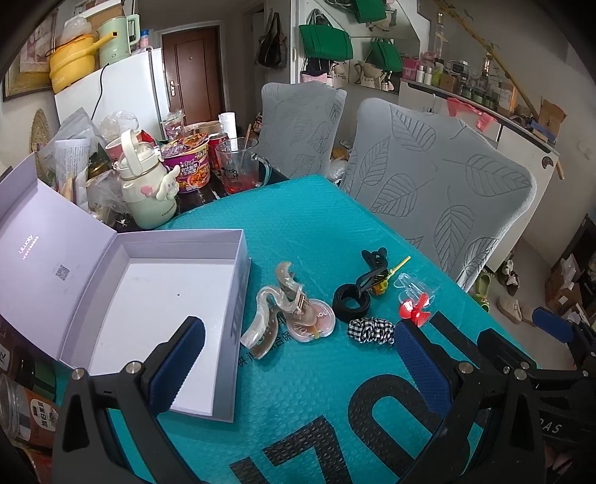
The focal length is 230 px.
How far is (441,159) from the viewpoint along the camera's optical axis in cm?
39.0

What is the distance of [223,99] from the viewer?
300.2 cm

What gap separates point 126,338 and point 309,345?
0.238 meters

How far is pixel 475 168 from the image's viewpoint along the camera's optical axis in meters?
0.336

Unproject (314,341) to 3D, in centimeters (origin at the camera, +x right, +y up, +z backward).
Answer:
(2.0, -10.0, -24.2)

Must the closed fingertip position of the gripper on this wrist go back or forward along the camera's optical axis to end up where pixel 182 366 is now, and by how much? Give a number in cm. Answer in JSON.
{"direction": "back", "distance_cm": 5.1}

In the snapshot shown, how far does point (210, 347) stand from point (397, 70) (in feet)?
8.709

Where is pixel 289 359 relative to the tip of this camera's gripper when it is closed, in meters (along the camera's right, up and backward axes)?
(-0.007, -0.080, -0.097)

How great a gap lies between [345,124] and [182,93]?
270.7cm

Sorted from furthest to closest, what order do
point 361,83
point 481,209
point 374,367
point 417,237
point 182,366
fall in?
point 361,83 > point 417,237 > point 481,209 > point 374,367 > point 182,366

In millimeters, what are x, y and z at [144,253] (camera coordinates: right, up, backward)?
(-246, -2, -311)

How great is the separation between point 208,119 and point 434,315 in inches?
161.59

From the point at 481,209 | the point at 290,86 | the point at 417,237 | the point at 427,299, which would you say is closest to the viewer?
the point at 427,299

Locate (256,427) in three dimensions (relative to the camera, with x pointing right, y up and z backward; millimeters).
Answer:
(-39, -172, -172)

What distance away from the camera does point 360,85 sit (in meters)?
1.758

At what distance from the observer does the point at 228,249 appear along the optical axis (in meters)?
0.311

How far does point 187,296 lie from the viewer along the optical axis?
276 millimetres

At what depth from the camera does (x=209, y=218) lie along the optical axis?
378 mm

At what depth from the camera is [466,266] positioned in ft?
1.238

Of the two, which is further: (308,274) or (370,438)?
(308,274)

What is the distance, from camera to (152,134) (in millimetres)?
736

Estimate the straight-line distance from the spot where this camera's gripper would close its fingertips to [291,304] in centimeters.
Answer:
10.4

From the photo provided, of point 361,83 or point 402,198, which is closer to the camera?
point 402,198

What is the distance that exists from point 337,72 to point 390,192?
5.846 ft

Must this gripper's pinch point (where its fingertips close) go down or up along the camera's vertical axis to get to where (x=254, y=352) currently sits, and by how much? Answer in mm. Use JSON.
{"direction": "down", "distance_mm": 68}

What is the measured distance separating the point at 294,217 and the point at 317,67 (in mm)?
1796

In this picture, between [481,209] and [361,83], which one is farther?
[361,83]
